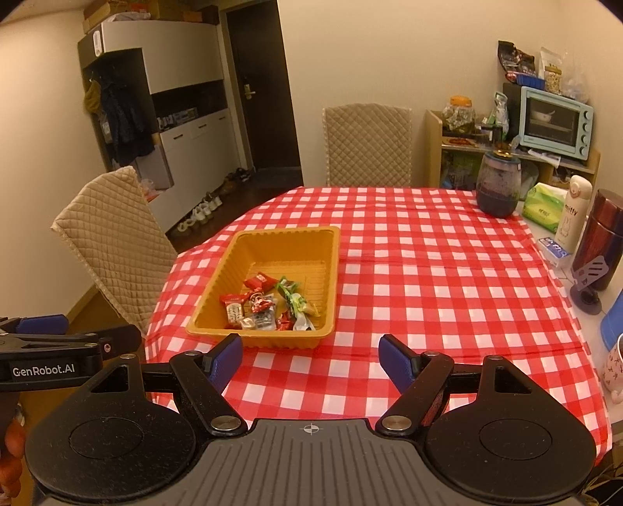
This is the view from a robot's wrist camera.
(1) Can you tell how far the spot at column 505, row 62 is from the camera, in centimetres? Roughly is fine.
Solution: 97 cm
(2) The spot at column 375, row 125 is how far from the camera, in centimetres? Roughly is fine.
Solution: 126 cm
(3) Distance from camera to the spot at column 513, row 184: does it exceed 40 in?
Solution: No
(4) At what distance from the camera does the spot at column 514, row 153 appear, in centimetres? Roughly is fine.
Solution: 101 cm
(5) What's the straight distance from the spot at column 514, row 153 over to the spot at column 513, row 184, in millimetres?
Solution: 659 mm
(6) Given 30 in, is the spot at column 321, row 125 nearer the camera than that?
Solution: No
